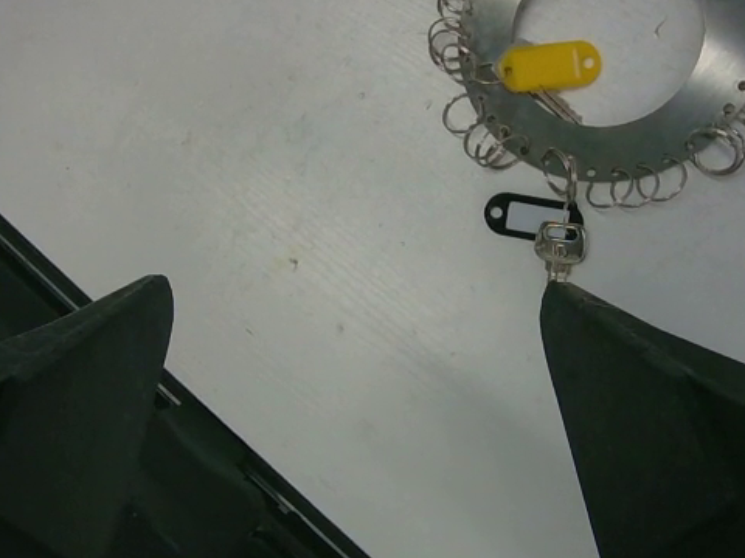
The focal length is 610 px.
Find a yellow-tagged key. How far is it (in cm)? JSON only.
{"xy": [554, 65], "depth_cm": 29.7}
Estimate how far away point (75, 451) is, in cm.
9.9
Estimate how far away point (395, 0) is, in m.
0.331
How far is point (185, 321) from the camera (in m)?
0.374
